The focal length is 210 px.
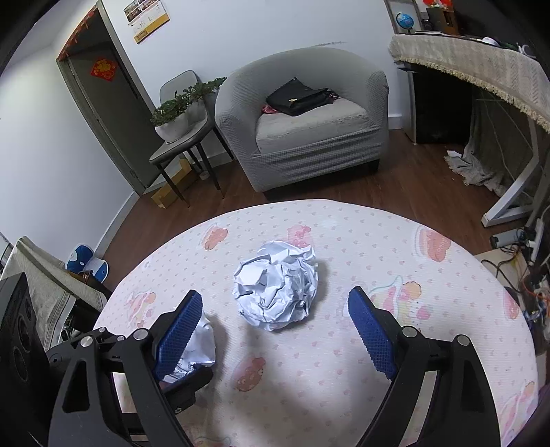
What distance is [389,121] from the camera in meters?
1.18

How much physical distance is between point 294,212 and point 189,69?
1484mm

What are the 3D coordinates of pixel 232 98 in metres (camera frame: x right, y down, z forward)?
(-0.172, -0.552, 0.736)

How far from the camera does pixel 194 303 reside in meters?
0.10

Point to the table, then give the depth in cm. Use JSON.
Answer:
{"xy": [344, 378], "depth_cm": 10.0}

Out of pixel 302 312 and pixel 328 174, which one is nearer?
pixel 302 312

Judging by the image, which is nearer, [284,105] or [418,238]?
[418,238]

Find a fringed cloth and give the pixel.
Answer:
(481,65)

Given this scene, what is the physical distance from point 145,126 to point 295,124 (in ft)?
7.24

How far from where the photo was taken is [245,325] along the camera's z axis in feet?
0.48

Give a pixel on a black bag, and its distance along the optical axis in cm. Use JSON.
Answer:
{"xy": [296, 98], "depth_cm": 85.6}

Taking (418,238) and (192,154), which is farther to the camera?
(192,154)

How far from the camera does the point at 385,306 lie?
4.77 inches

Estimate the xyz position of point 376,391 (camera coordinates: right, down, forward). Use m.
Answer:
(0.060, 0.094, 0.087)

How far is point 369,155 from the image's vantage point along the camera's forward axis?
2.698 feet

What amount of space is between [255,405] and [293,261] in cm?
10.2

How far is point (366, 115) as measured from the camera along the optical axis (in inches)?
27.56

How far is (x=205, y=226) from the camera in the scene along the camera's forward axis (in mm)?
242

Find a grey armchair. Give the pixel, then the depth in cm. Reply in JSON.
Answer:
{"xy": [303, 124], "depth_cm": 75.4}

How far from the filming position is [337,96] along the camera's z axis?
848 millimetres

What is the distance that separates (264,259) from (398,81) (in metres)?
1.52
